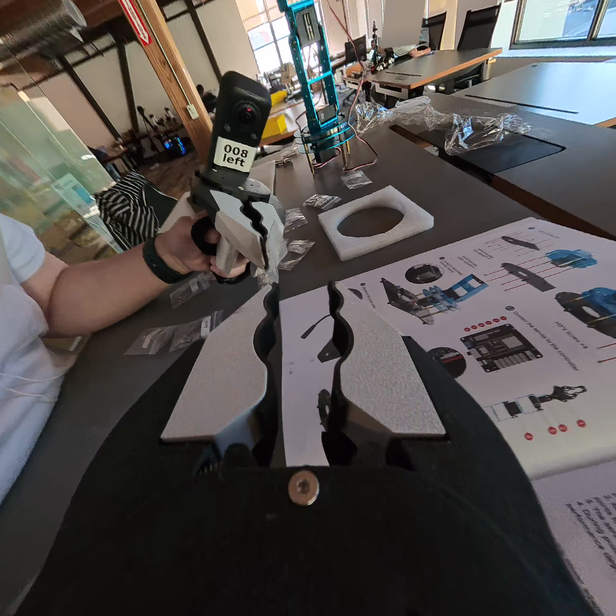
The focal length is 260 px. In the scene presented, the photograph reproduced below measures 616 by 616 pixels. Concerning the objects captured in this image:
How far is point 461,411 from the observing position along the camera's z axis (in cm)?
6.9

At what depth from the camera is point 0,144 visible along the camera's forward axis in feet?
7.566

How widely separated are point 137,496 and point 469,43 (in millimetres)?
3821

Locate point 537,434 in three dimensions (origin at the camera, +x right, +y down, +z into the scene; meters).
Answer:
(0.124, 0.068, 0.139)

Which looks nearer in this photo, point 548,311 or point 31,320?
point 548,311

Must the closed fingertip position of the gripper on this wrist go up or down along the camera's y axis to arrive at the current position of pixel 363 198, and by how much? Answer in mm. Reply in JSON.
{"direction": "up", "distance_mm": 148}

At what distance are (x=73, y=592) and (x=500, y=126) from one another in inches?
24.22

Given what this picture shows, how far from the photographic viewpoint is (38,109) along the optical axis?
2738 millimetres

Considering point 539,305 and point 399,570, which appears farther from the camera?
point 539,305

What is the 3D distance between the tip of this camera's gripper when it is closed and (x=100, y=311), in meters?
0.340

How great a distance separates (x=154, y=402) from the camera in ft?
0.234

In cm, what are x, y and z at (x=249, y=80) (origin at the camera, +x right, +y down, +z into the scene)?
(-5.2, -20.3, 23.1)

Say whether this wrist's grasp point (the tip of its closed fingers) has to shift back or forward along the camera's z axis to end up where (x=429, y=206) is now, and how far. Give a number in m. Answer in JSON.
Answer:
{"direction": "forward", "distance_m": 0.187}

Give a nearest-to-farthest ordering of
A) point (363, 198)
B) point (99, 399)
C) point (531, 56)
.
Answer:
point (99, 399), point (363, 198), point (531, 56)

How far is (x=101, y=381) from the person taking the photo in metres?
0.295

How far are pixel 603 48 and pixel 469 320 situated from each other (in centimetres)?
457.1

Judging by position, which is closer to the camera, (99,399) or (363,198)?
(99,399)

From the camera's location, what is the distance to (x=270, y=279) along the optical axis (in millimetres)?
198

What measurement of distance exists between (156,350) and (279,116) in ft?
8.737

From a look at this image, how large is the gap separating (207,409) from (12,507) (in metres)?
0.305

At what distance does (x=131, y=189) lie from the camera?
69.32 inches

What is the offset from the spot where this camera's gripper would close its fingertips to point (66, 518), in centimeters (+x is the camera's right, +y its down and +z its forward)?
(-4.5, 5.4, -10.3)

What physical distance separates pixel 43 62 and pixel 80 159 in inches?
155.84

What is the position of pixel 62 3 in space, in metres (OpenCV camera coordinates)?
(-3.576, -4.437, 3.768)

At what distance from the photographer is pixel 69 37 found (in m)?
4.331

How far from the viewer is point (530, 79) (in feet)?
5.460

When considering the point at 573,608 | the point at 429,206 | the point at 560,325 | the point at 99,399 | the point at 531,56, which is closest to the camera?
the point at 573,608
